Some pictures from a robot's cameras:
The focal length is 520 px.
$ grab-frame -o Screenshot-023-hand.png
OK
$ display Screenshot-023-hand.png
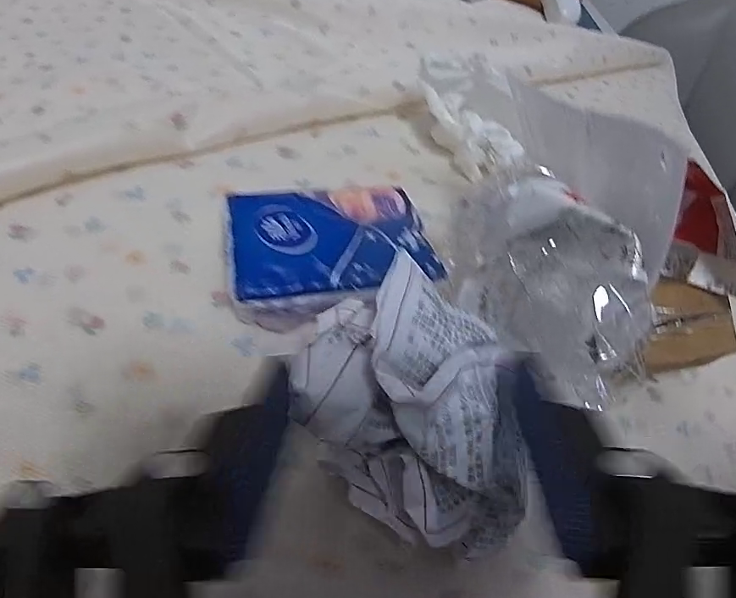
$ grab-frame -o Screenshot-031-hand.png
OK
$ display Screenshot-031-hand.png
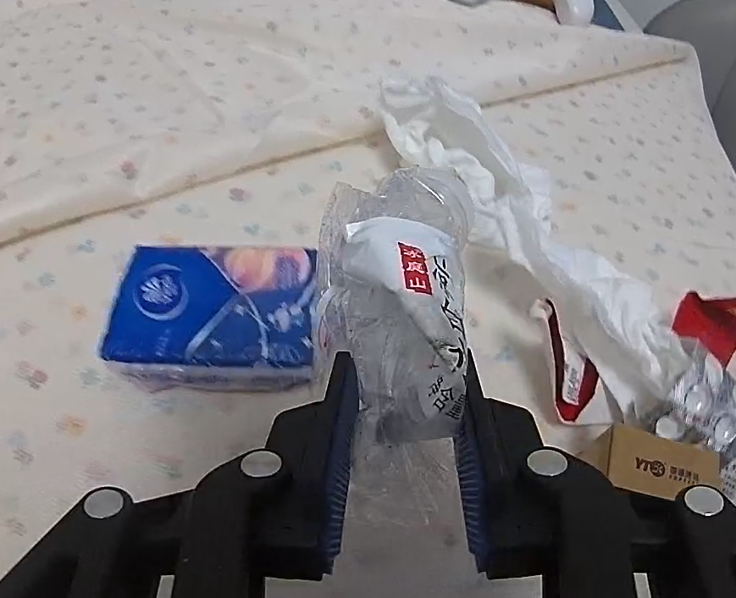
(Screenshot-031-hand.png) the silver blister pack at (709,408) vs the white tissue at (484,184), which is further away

the white tissue

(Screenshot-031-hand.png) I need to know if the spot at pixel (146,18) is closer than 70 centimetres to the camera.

yes

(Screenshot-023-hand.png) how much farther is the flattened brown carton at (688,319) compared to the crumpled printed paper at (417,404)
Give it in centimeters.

about 6.0 centimetres

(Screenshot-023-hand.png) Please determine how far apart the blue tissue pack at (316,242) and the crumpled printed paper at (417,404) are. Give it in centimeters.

about 8.1 centimetres

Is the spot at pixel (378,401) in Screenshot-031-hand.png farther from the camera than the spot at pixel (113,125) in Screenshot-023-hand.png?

no

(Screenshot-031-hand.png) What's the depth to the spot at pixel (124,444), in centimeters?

about 15.8 centimetres

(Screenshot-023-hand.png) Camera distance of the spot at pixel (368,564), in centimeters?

about 13.7 centimetres

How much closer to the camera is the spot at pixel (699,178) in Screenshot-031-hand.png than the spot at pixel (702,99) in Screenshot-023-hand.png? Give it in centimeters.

24.6 centimetres

